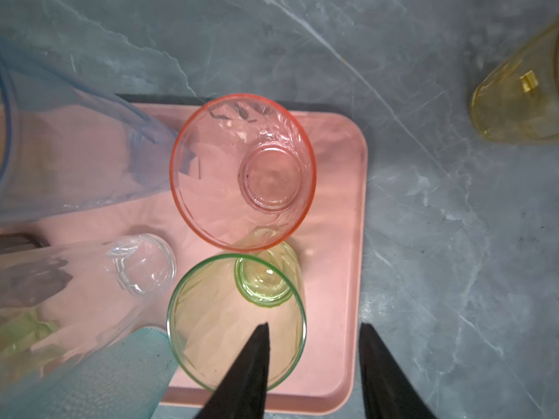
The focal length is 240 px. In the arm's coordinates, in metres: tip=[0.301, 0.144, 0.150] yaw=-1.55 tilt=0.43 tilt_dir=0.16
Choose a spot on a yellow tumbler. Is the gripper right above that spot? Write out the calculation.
Yellow tumbler: at (542, 83)
Going straight down, the gripper lands at: (317, 251)
Offset right in the image ≈ 0.130 m
Offset up in the image ≈ 0.113 m
Image right, in the arm's axes = (cos(yaw), sin(yaw)) = (cos(-1.55), sin(-1.55)) = (0.021, -1.000)
Image up, in the arm's axes = (-sin(yaw), cos(yaw)) = (1.000, 0.021)
Move = offset right · image right + offset up · image up = 0.130 · (0.021, -1.000) + 0.113 · (1.000, 0.021) = (0.116, -0.128) m
Target = tip + move = (0.301, 0.144) + (0.116, -0.128) = (0.417, 0.016) m
Length of the move = √(0.116² + (-0.128)²) = 0.173 m
Lined up (within 0.02 m)? 0.173 ≥ 0.02, so no
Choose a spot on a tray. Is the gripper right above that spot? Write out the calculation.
Tray: at (339, 203)
Going straight down, the gripper lands at: (317, 251)
Offset right in the image ≈ 0.020 m
Offset up in the image ≈ 0.045 m
Image right, in the arm's axes = (cos(yaw), sin(yaw)) = (cos(-1.55), sin(-1.55)) = (0.021, -1.000)
Image up, in the arm's axes = (-sin(yaw), cos(yaw)) = (1.000, 0.021)
Move = offset right · image right + offset up · image up = 0.020 · (0.021, -1.000) + 0.045 · (1.000, 0.021) = (0.045, -0.019) m
Target = tip + move = (0.301, 0.144) + (0.045, -0.019) = (0.346, 0.125) m
Length of the move = √(0.045² + (-0.019)²) = 0.049 m
Lined up (within 0.02 m)? 0.049 ≥ 0.02, so no
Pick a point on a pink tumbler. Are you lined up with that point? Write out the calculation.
Pink tumbler: at (243, 170)
Going straight down, the gripper lands at: (317, 251)
Offset right in the image ≈ -0.070 m
Offset up in the image ≈ 0.073 m
Image right, in the arm's axes = (cos(yaw), sin(yaw)) = (cos(-1.55), sin(-1.55)) = (0.021, -1.000)
Image up, in the arm's axes = (-sin(yaw), cos(yaw)) = (1.000, 0.021)
Move = offset right · image right + offset up · image up = -0.070 · (0.021, -1.000) + 0.073 · (1.000, 0.021) = (0.072, 0.072) m
Target = tip + move = (0.301, 0.144) + (0.072, 0.072) = (0.373, 0.216) m
Length of the move = √(0.072² + 0.072²) = 0.102 m
Lined up (within 0.02 m)? 0.102 ≥ 0.02, so no
